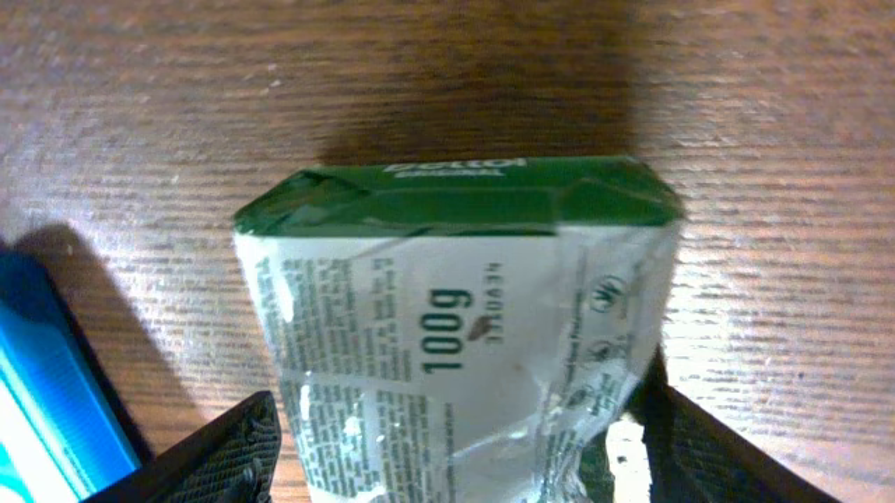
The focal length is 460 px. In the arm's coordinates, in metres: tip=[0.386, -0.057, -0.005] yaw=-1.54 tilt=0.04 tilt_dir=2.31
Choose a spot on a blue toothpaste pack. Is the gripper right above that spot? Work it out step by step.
Blue toothpaste pack: pixel (41, 377)
Where the gripper would land: (443, 399)
Error right in the image ≈ -0.078 m
Error up in the image ≈ 0.012 m
Image right, in the arm's axes = (cos(yaw), sin(yaw)) = (cos(-1.54), sin(-1.54)) = (0.031, -1.000)
Image up, in the arm's axes = (-sin(yaw), cos(yaw)) = (1.000, 0.031)
Move = error right × image right + error up × image up = -0.078 × (0.031, -1.000) + 0.012 × (1.000, 0.031) = (0.010, 0.078) m
Goal = tip + move = (0.386, -0.057) + (0.010, 0.078) = (0.396, 0.021) m
Length of the move = √(0.010² + 0.078²) = 0.079 m
Lined up (within 0.02 m)? 0.079 ≥ 0.02, so no
